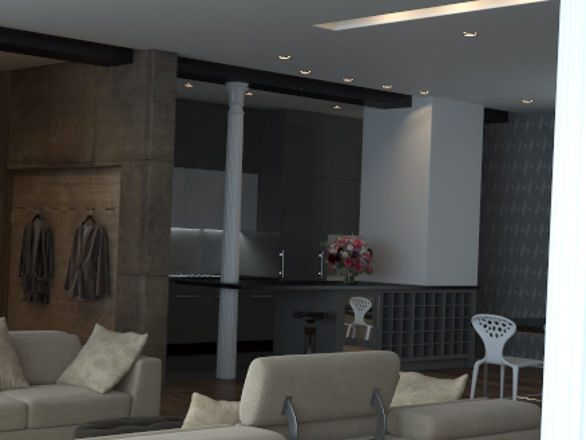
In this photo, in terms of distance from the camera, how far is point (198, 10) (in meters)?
8.45

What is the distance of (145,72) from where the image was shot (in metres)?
10.4

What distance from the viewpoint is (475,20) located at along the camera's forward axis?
8.58 metres

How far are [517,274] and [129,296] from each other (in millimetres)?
5700

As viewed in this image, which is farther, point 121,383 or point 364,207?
point 364,207

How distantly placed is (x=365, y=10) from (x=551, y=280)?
6341 millimetres

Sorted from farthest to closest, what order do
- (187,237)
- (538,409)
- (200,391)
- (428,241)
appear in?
(187,237), (428,241), (200,391), (538,409)

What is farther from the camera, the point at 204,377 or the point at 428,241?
the point at 428,241

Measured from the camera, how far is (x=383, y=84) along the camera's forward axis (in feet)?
40.1

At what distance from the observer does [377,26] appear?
8893 mm

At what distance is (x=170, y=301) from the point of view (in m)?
13.4

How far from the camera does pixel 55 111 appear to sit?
37.2 feet

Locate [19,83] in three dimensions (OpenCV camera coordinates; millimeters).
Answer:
(-2754, -1374, 11808)

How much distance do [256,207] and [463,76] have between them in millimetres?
4179

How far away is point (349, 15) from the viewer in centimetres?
851

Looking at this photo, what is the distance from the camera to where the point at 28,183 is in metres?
11.8

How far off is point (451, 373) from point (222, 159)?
3.83 meters

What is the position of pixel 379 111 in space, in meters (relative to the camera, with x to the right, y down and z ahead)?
(0.97, -1.23, 13.56)

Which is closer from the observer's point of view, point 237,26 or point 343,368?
point 343,368

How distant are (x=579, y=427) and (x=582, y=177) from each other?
0.43 m

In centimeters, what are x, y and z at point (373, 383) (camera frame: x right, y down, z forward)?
(32, 66, 480)

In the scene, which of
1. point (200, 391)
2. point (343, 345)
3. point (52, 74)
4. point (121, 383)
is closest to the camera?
point (121, 383)

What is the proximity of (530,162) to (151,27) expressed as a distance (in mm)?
6452
